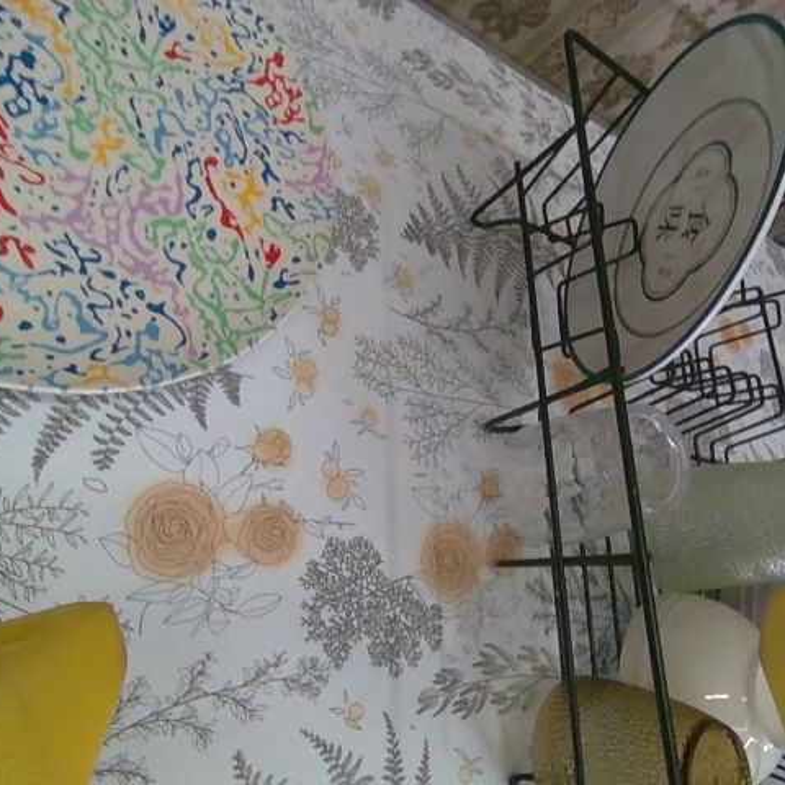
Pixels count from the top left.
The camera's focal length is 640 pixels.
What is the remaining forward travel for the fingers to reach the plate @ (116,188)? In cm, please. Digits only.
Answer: 21
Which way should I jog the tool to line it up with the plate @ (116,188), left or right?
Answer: left
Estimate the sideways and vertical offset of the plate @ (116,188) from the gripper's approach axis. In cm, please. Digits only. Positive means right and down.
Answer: [-13, -3]
